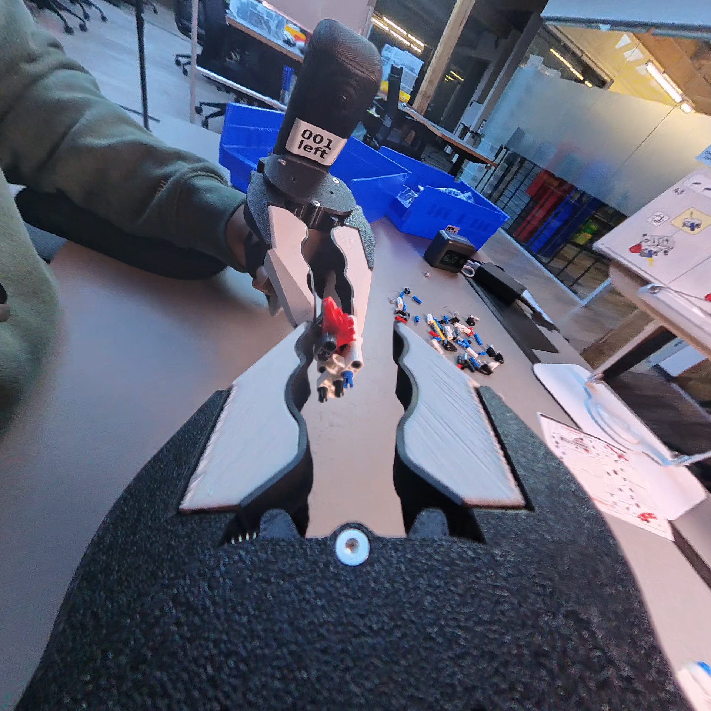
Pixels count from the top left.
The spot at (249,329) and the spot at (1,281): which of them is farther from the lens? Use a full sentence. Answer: Looking at the spot at (249,329) and the spot at (1,281), the one further back is the spot at (249,329).
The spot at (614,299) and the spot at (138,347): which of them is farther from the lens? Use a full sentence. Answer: Looking at the spot at (614,299) and the spot at (138,347), the one further back is the spot at (614,299).
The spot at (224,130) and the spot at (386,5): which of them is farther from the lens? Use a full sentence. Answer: Looking at the spot at (224,130) and the spot at (386,5), the one further back is the spot at (386,5).
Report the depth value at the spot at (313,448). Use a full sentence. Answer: From the lens, the spot at (313,448) is about 0.227 m away.
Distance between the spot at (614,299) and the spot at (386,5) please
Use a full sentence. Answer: The estimated distance from the spot at (386,5) to the spot at (614,299) is 5.990 m.
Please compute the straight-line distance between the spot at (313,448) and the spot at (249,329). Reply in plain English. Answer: Straight-line distance, the spot at (313,448) to the spot at (249,329): 0.131 m.
